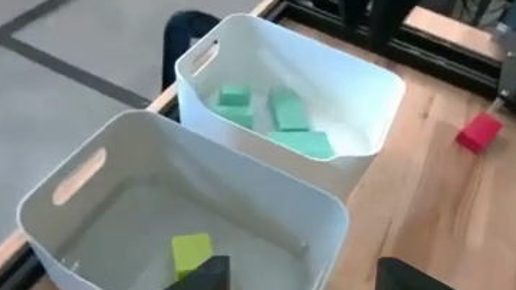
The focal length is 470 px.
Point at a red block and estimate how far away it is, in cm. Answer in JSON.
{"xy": [477, 132], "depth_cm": 54.4}
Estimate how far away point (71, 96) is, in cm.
175.0
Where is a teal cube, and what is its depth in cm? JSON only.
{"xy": [235, 92], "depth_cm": 47.9}
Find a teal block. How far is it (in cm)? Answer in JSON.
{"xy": [286, 104], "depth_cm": 51.0}
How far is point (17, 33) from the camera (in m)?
1.949
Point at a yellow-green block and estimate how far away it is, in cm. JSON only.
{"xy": [190, 244], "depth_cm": 35.6}
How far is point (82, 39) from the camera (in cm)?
199.4
